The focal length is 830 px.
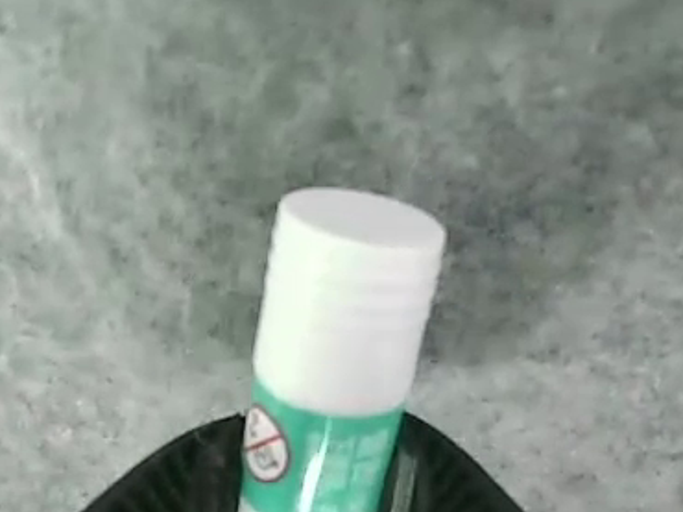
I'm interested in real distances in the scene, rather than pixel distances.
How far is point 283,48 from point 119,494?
65 millimetres

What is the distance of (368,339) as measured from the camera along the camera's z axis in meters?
0.10

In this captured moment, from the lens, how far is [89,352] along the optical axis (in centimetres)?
13.8

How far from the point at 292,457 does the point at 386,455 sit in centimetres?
1.4

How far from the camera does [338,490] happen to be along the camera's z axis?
11.0cm

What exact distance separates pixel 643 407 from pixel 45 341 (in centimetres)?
9.8

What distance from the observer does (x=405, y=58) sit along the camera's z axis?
0.390ft

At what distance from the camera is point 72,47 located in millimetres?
122

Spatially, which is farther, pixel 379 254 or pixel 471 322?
pixel 471 322

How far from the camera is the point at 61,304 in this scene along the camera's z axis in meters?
0.14

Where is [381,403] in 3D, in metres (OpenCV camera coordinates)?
(0.005, 0.019, 0.108)

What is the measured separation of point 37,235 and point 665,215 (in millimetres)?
96

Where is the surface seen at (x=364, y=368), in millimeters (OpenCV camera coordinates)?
(3, 14, 104)

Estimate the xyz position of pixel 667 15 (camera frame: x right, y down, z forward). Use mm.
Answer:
(44, -32, 114)

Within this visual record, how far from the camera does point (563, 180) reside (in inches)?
4.81

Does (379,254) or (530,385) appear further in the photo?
(530,385)

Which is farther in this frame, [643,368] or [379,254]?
[643,368]

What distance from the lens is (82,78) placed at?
0.406 ft

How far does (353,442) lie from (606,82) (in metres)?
0.06

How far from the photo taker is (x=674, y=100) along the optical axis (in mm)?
117
